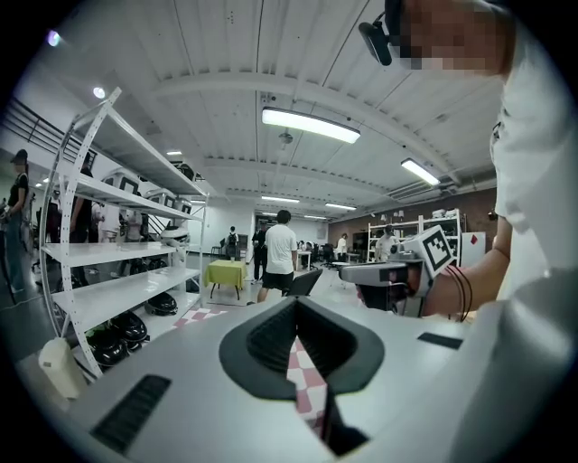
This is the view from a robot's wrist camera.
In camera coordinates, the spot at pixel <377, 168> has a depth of 2.62 m.
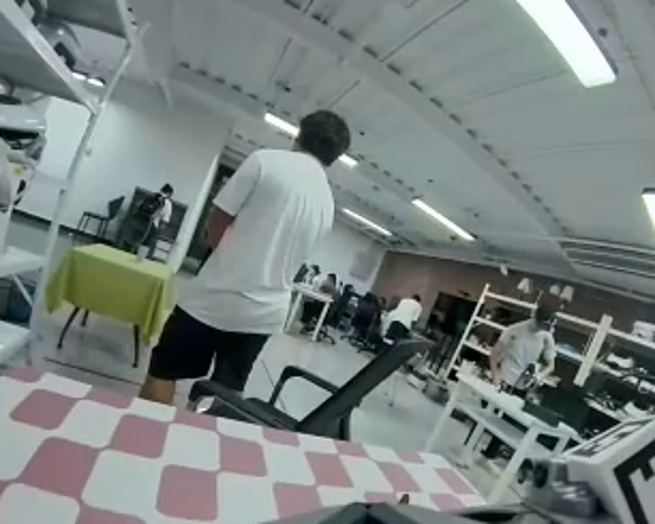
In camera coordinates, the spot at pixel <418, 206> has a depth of 4.61 m.
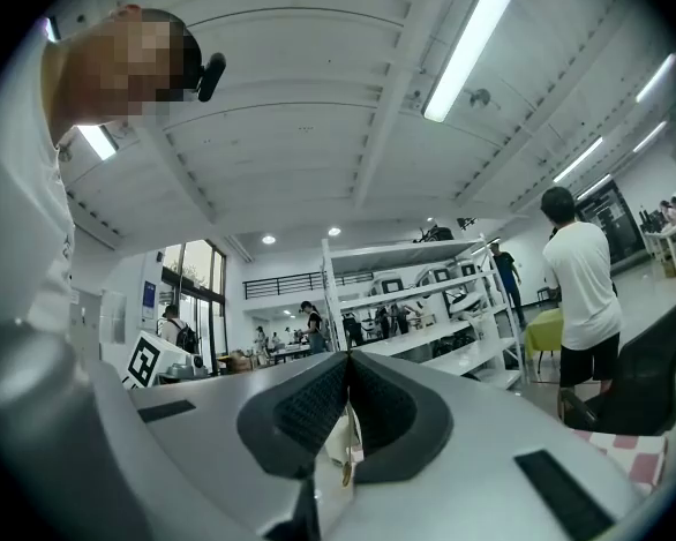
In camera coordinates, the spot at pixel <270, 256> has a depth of 7.39 m.
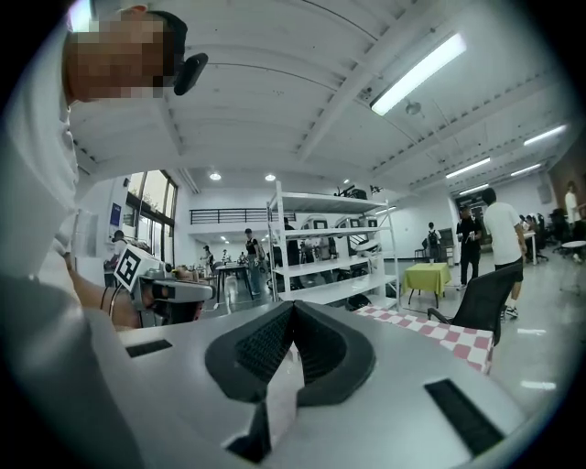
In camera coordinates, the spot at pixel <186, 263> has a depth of 5.48 m.
